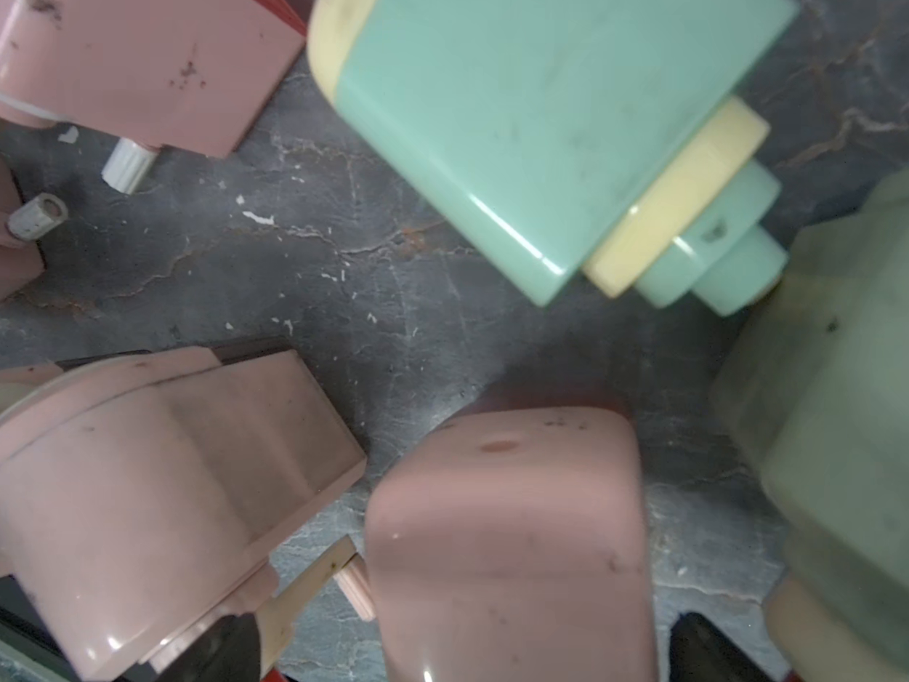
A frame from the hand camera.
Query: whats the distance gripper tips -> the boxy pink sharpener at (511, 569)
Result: Roughly 0.9 inches.
